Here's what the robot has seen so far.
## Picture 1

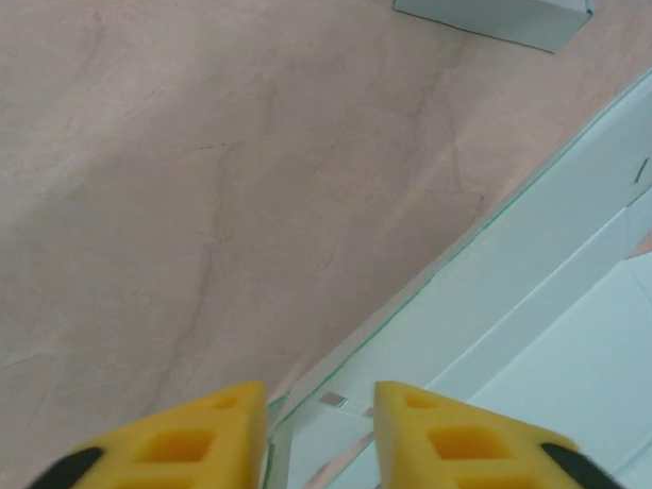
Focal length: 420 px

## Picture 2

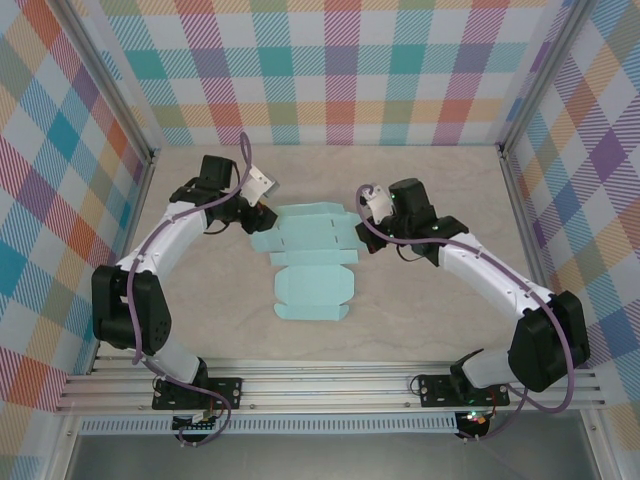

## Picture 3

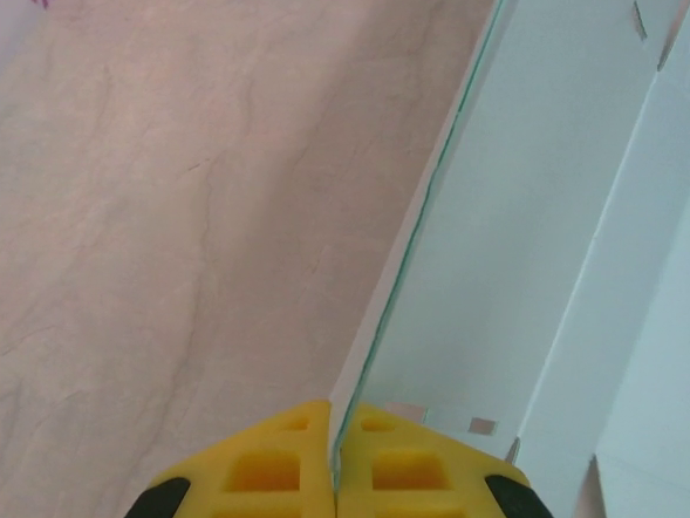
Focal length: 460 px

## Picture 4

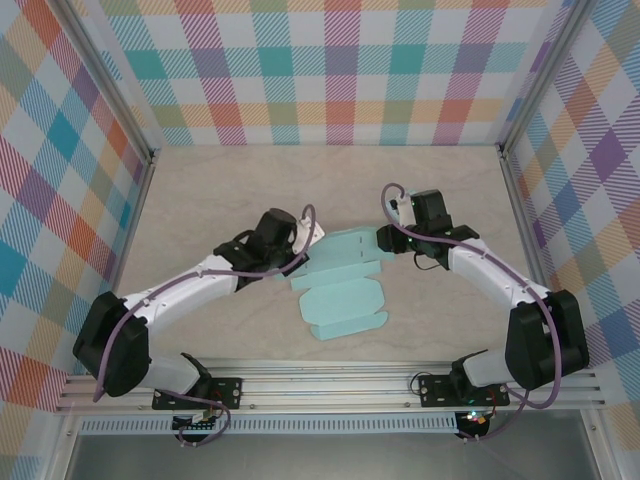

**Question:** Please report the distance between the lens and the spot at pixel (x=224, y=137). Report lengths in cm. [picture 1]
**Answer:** I'd estimate 29.1 cm.

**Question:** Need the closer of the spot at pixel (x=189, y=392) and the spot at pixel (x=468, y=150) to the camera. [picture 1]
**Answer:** The spot at pixel (x=189, y=392) is nearer the lens.

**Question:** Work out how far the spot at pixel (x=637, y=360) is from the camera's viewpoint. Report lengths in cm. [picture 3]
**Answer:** Its depth is about 16.1 cm.

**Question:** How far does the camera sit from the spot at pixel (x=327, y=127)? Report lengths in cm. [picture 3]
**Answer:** 27.3 cm from the camera.

